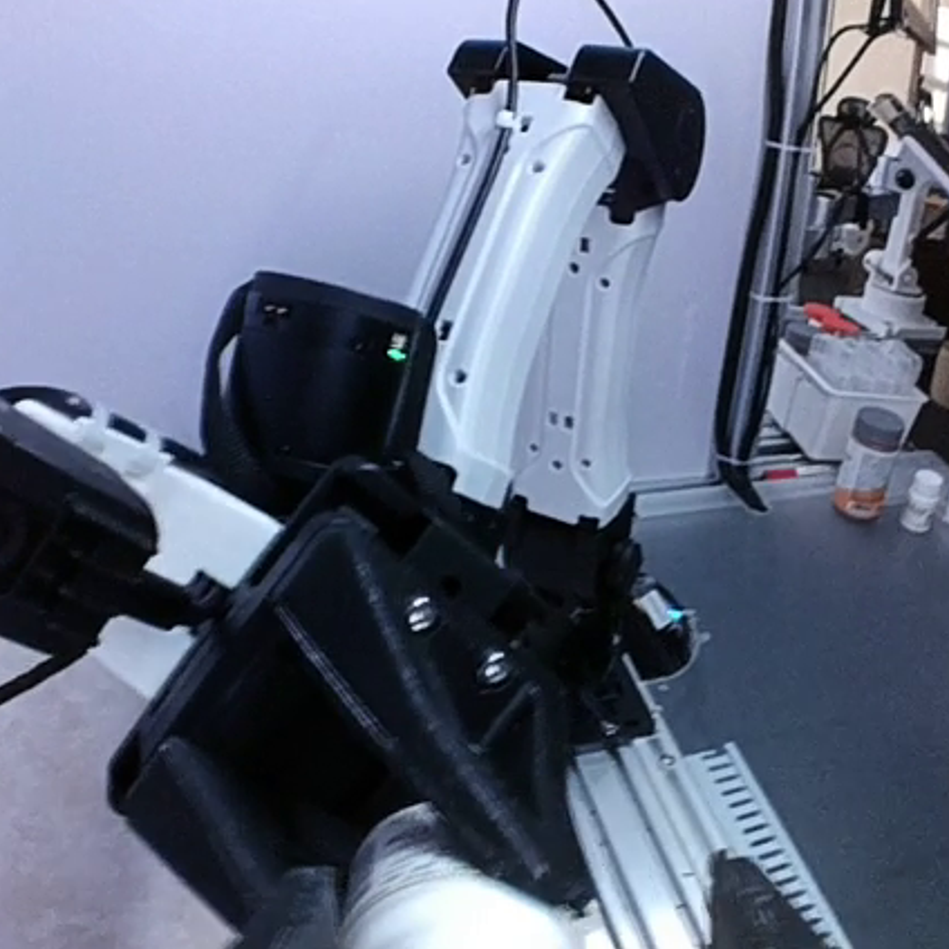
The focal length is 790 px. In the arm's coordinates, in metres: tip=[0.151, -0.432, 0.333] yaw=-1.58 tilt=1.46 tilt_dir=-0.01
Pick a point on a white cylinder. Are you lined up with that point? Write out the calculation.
White cylinder: pixel (464, 945)
Going straight down, the gripper lands at: (524, 899)
Gap right in the image ≈ -0.007 m
Gap up in the image ≈ -0.011 m
Image right, in the arm's axes = (cos(yaw), sin(yaw)) = (cos(-1.58), sin(-1.58)) = (-0.009, -1.000)
Image up, in the arm's axes = (-sin(yaw), cos(yaw)) = (1.000, -0.009)
Move = gap right × image right + gap up × image up = -0.007 × (-0.009, -1.000) + (-0.011) × (1.000, -0.009) = (-0.011, 0.007) m
Goal = tip + move = (0.151, -0.432) + (-0.011, 0.007) = (0.140, -0.425) m
Distance to move = √((-0.011)² + 0.007²) = 0.013 m
Lined up (within 0.02 m)? 0.013 < 0.02, so yes
